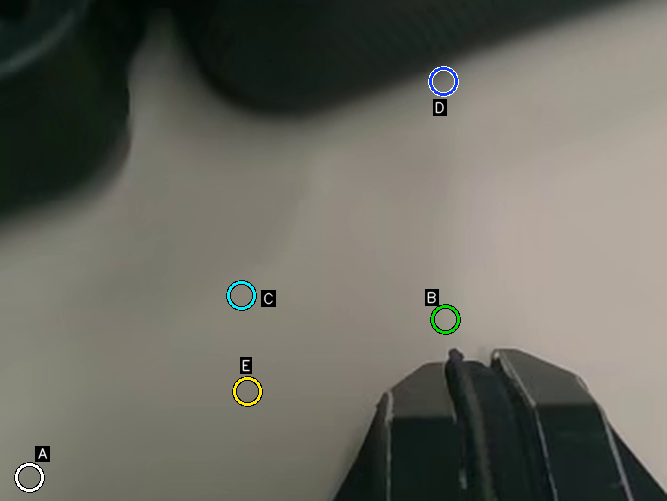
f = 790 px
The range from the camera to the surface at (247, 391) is four inches.
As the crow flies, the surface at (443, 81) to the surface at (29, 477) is three inches.
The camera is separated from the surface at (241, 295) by four inches.
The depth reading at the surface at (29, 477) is four inches.
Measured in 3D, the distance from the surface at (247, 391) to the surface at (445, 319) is one inch.
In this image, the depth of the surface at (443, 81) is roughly five inches.
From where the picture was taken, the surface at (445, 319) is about four inches away.
